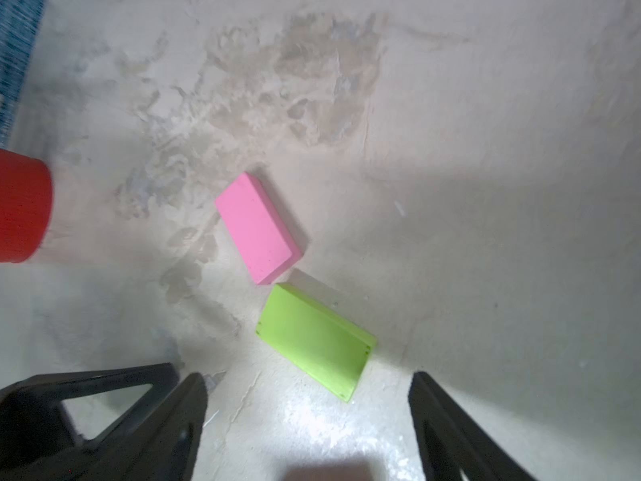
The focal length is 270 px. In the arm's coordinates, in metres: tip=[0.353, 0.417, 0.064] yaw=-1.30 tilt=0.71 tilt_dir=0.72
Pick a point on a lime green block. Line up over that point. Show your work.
Lime green block: at (317, 339)
Where the gripper would land: (338, 362)
Offset right in the image ~ -0.012 m
Offset up in the image ~ 0.010 m
Image right, in the arm's axes = (cos(yaw), sin(yaw)) = (cos(-1.30), sin(-1.30)) = (0.267, -0.964)
Image up, in the arm's axes = (-sin(yaw), cos(yaw)) = (0.964, 0.267)
Move = offset right * image right + offset up * image up = -0.012 * (0.267, -0.964) + 0.010 * (0.964, 0.267) = (0.006, 0.014) m
New position = tip + move = (0.353, 0.417) + (0.006, 0.014) = (0.359, 0.431) m
Distance to move = sqrt(0.006**2 + 0.014**2) = 0.015 m
Lined up before the move (within 0.02 m)? 0.015 < 0.02, so yes
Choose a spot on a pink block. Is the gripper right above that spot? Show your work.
Pink block: at (259, 227)
Where the gripper would land: (338, 362)
Offset right in the image ~ -0.047 m
Offset up in the image ~ 0.067 m
Image right, in the arm's axes = (cos(yaw), sin(yaw)) = (cos(-1.30), sin(-1.30)) = (0.267, -0.964)
Image up, in the arm's axes = (-sin(yaw), cos(yaw)) = (0.964, 0.267)
Move = offset right * image right + offset up * image up = -0.047 * (0.267, -0.964) + 0.067 * (0.964, 0.267) = (0.052, 0.063) m
New position = tip + move = (0.353, 0.417) + (0.052, 0.063) = (0.405, 0.480) m
Distance to move = sqrt(0.052**2 + 0.063**2) = 0.082 m
Lined up (within 0.02 m)? 0.082 >= 0.02, so no
